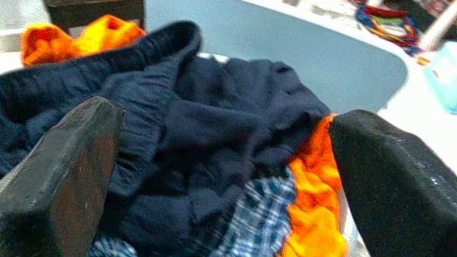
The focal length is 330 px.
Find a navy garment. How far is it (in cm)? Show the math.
Pixel: (207, 122)
Edges: (105, 53), (164, 251)
Size in the image = √((164 - 105)² + (251 - 53)²) = 207 px
Physical size ≈ 19.0 cm
Distance = focal length × physical size / size in the image = 330 × 19.0 / 207 = 30.3 cm
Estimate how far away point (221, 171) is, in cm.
29.1
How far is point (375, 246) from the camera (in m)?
0.079
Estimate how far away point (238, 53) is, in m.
0.487
